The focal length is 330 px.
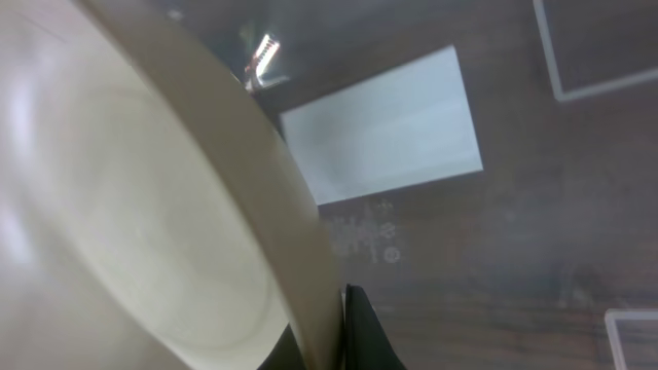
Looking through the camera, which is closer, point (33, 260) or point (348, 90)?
point (33, 260)

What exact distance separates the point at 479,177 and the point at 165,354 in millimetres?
181

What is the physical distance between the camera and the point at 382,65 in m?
0.213

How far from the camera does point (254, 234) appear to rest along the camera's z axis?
2.54 inches

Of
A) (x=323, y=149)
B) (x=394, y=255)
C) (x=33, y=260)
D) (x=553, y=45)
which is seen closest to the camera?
(x=33, y=260)

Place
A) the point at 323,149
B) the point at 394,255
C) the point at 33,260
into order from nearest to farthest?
the point at 33,260, the point at 394,255, the point at 323,149

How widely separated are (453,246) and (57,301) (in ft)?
0.659

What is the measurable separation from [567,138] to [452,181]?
0.192ft

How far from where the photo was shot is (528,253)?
173 millimetres

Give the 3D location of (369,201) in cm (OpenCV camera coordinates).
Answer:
(2.8, 1.2, 21.8)

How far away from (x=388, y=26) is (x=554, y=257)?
0.163 meters

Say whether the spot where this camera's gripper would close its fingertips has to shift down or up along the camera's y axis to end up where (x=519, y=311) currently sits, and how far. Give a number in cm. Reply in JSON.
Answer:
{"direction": "down", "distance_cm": 3.3}

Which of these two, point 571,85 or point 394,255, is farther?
point 394,255

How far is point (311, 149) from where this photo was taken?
0.789 ft

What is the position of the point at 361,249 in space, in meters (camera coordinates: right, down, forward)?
(0.023, 0.043, 0.221)

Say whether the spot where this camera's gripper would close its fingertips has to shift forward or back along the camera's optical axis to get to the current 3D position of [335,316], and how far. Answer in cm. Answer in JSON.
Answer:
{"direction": "back", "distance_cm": 1.7}

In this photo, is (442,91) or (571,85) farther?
(442,91)

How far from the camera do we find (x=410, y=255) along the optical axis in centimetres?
20.4

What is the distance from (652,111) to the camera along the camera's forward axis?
5.90 inches

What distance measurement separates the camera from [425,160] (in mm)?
200

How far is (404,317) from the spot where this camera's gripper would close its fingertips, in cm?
13.1

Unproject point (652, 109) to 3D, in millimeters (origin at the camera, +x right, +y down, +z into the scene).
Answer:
(148, -34, 150)

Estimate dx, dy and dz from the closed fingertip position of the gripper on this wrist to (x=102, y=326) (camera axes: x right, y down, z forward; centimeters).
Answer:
(-10.2, 3.0, 5.6)

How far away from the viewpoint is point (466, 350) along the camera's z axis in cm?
18.8

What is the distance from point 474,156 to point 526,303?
8.2 centimetres

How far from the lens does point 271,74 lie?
0.258 metres

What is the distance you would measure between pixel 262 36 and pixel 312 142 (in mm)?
98
